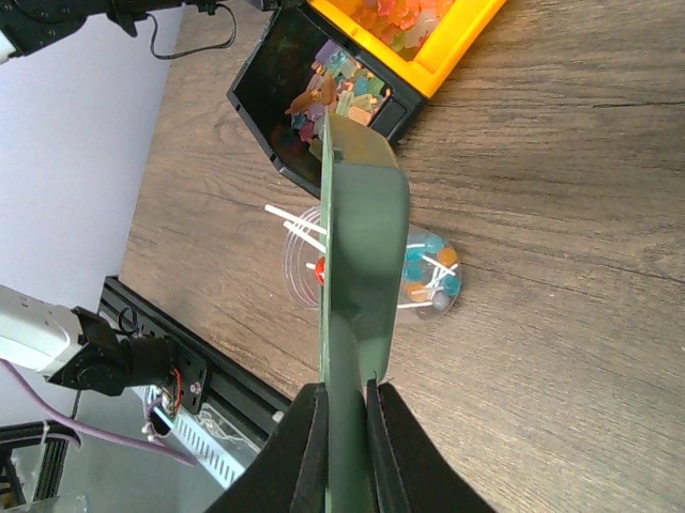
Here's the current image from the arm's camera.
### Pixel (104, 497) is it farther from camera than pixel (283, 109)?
yes

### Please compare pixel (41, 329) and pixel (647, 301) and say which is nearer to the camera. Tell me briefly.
From the camera's viewpoint, the closer of pixel (41, 329) and pixel (647, 301) is pixel (647, 301).

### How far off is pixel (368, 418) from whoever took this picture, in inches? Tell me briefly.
Seen from the camera, pixel (368, 418) lies at a depth of 3.2 inches.

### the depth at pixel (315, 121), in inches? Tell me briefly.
Pixel (315, 121) is at a depth of 17.3 inches.

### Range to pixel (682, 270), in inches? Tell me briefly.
Pixel (682, 270) appears at a camera distance of 9.2 inches.

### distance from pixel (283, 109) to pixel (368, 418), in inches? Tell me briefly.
As the crow flies, pixel (283, 109) to pixel (368, 418) is 17.2 inches.

